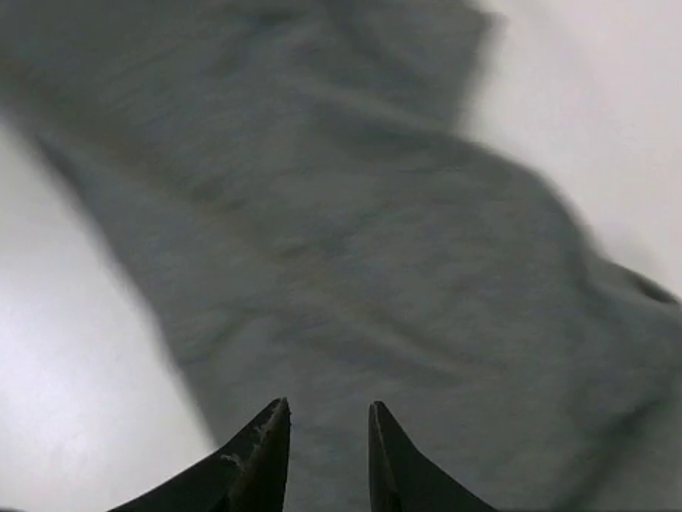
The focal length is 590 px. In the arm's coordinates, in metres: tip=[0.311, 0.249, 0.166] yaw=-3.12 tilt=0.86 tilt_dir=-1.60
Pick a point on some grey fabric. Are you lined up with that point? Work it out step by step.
Grey fabric: at (329, 253)
Spot straight below the gripper: (312, 379)
Error right in the image ≈ 0.008 m
Error up in the image ≈ 0.061 m
Image right, in the arm's axes = (cos(yaw), sin(yaw)) = (cos(-3.12), sin(-3.12)) = (-1.000, -0.022)
Image up, in the arm's axes = (-sin(yaw), cos(yaw)) = (0.022, -1.000)
Move = error right × image right + error up × image up = 0.008 × (-1.000, -0.022) + 0.061 × (0.022, -1.000) = (-0.007, -0.061) m
Target = tip + move = (0.311, 0.249) + (-0.007, -0.061) = (0.304, 0.188) m
Distance to move = √((-0.007)² + (-0.061)²) = 0.061 m
Lined up (within 0.02 m)? 0.061 ≥ 0.02, so no
